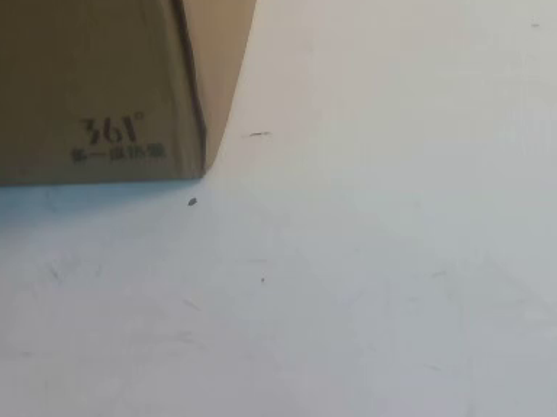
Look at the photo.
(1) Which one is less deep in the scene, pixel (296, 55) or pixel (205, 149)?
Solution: Pixel (205, 149) is closer.
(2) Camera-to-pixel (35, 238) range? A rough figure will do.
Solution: It's roughly 35 cm from the lens.
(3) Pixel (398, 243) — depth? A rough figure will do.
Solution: Estimated at 31 cm.
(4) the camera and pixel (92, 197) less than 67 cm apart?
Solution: Yep.
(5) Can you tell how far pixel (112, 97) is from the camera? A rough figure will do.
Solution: About 32 cm from the camera.
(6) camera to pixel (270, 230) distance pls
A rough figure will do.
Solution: Somewhere near 33 cm.
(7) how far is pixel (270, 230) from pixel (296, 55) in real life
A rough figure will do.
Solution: About 11 cm.
